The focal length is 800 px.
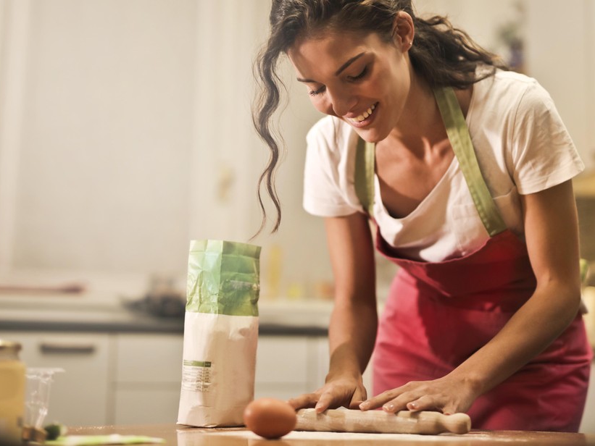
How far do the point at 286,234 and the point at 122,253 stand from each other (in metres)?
0.69

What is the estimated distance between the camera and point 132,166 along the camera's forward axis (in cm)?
333

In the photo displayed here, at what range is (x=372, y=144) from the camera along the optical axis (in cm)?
134

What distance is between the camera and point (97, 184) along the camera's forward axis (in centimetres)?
328

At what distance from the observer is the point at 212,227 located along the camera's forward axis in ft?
11.1

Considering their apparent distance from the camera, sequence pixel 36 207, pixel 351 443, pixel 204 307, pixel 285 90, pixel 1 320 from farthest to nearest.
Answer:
1. pixel 36 207
2. pixel 1 320
3. pixel 285 90
4. pixel 204 307
5. pixel 351 443

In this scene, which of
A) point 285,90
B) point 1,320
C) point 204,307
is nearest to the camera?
point 204,307

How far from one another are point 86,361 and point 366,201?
5.22 feet

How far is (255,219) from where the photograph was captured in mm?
3458

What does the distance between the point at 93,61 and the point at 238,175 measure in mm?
747

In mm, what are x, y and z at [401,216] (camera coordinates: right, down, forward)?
(176, -12, 1342)

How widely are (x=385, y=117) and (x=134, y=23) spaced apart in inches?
95.9

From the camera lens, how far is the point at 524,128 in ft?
3.81

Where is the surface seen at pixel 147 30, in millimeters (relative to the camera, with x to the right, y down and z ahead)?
(-626, -807, 3375)

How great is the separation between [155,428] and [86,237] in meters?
2.39

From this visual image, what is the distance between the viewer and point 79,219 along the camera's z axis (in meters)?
3.26

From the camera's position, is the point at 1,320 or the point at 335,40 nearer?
the point at 335,40

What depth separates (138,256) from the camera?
3328 mm

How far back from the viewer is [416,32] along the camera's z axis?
130cm

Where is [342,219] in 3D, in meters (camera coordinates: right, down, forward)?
(0.08, -0.01, 1.40)

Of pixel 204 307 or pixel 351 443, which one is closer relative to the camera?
pixel 351 443

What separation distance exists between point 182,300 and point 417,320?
1613 mm

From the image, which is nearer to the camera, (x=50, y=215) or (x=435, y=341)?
(x=435, y=341)
